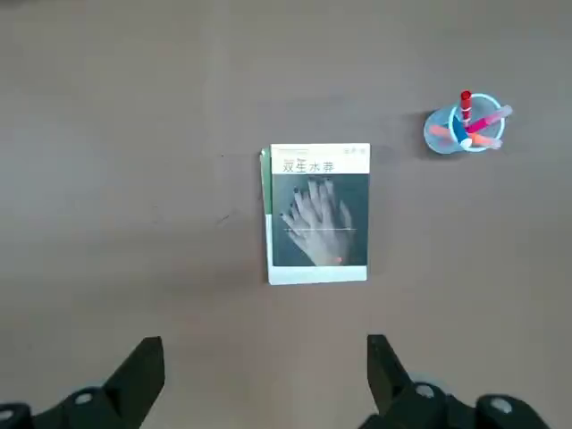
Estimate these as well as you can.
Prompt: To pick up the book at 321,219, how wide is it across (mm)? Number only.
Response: 178

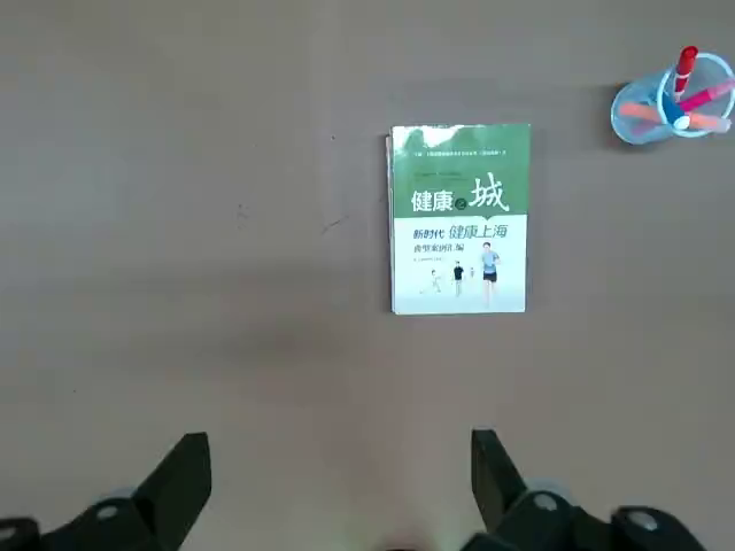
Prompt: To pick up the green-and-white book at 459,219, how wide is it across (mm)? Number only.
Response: 178

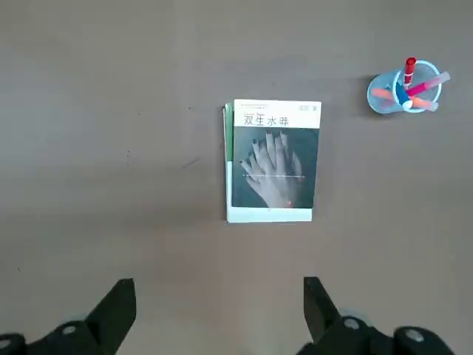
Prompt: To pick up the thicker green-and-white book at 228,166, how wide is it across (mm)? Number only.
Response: 182

